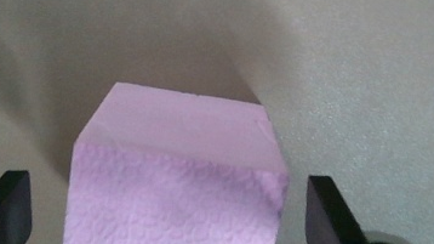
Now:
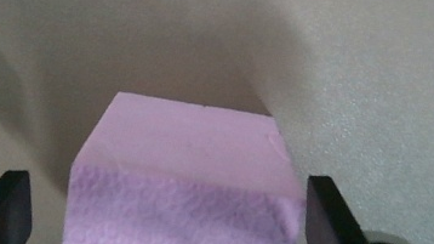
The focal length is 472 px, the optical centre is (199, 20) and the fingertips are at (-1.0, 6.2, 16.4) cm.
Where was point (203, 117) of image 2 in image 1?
[195, 104]
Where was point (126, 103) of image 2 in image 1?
[124, 92]
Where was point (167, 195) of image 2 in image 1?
[162, 170]
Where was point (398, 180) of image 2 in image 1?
[381, 164]
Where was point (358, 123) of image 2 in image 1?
[342, 110]
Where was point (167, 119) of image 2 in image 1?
[162, 106]
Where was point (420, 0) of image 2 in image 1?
out of view
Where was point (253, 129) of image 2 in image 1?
[243, 115]
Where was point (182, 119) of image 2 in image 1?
[176, 106]
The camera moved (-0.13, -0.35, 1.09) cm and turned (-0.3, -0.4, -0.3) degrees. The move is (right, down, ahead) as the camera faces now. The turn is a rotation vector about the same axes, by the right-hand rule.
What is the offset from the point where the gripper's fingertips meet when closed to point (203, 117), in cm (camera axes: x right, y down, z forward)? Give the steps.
Match in image 1: (195, 104)
Lens distortion: small
Without the rotation = (195, 104) rotated by (0.3, 0.4, 0.3) degrees = (198, 101)
Parallax in y = 101 - 117 = -16 px
Pixels from centre = 101 - 20 = 81 px
Depth = (focal length * move down - pixels from centre * move ahead) / parallax = (472 * (-0.35) - 81 * 1.09) / (-16) = (-165.2 - 88.29) / (-16) = -253.49 / (-16) = 15.8 cm
Right of the camera = (x - centre x) * depth / focal length = (203 - 199) * 15.8 / 472 = 0.1 cm
Down from the camera = (y - centre y) * depth / focal length = (117 - 20) * 15.8 / 472 = 3.2 cm
From the fingertips = (right, down, depth) - fingertips = (0.1, 3.2, 15.8) - (-1.0, 6.2, 16.4) = (1.1, -3.0, -0.6) cm
Would the fingertips close on that exact spot? no
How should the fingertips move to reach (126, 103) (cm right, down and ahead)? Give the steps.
Match in image 1: (124, 92)
Lens distortion: small
Without the rotation = (124, 92) rotated by (0.3, 0.4, 0.3) degrees = (127, 89)
Parallax in y = 89 - 103 = -14 px
Pixels from centre = 89 - 20 = 69 px
Depth = (focal length * move down - pixels from centre * move ahead) / parallax = (472 * (-0.35) - 69 * 1.09) / (-14) = (-165.2 - 75.21) / (-14) = -240.41 / (-14) = 17.2 cm
Right of the camera = (x - centre x) * depth / focal length = (126 - 199) * 17.2 / 472 = -2.7 cm
Down from the camera = (y - centre y) * depth / focal length = (103 - 20) * 17.2 / 472 = 3.0 cm
From the fingertips = (right, down, depth) - fingertips = (-2.7, 3.0, 17.2) - (-1.0, 6.2, 16.4) = (-1.7, -3.2, 0.8) cm
Would the fingertips close on that exact spot? no
